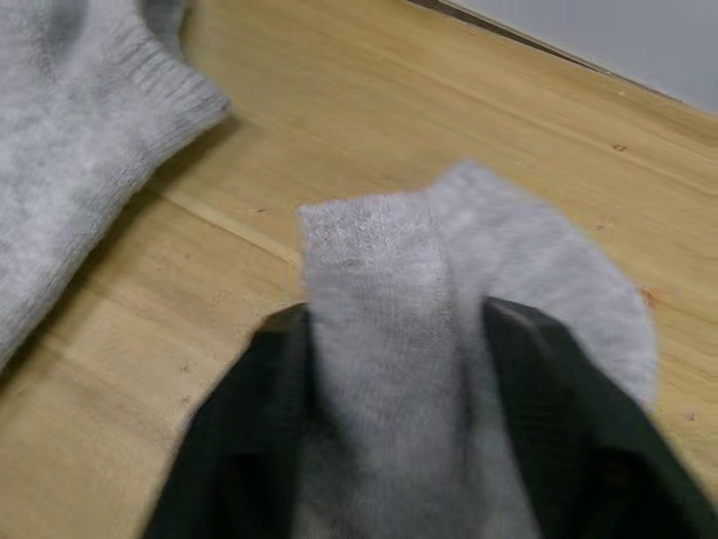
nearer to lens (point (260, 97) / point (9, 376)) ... point (9, 376)
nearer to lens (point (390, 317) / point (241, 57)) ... point (390, 317)
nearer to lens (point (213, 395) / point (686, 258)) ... point (213, 395)
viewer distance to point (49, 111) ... 0.115 m
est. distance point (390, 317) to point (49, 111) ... 0.105 m
